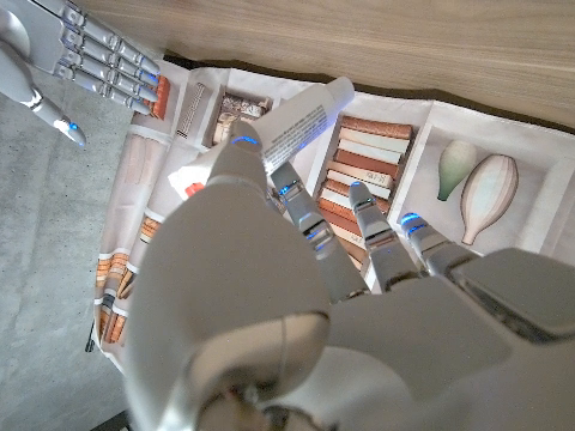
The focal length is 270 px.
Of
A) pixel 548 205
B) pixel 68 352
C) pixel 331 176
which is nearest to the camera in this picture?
pixel 548 205

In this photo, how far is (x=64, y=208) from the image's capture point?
0.85 metres

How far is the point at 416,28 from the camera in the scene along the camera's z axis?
310 millimetres

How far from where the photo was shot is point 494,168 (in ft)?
1.27

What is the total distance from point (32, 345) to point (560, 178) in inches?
56.85

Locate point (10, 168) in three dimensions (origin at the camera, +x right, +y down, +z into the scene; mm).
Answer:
(-738, -114, 718)

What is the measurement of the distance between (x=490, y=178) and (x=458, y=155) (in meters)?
0.05

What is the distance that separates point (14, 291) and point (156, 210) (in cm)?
54.2

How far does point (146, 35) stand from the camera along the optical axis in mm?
744

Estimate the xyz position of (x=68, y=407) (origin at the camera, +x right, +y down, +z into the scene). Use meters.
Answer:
(-0.935, 0.758, 1.106)

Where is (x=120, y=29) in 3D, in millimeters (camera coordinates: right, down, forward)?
(-482, -492, 793)

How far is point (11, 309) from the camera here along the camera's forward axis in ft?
2.70

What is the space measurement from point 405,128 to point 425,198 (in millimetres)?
108

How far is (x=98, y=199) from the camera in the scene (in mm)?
926

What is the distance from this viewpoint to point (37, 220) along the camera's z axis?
80.4 cm

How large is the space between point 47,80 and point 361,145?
83.3 centimetres

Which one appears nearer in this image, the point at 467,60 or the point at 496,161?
the point at 467,60

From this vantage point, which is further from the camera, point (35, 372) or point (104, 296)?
point (35, 372)

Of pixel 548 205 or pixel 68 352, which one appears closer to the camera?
pixel 548 205

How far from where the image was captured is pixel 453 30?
0.29 meters

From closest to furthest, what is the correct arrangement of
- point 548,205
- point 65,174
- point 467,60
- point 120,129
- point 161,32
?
point 467,60 < point 548,205 < point 161,32 < point 65,174 < point 120,129

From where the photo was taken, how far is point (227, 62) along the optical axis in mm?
679

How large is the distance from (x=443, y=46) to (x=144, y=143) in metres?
0.74
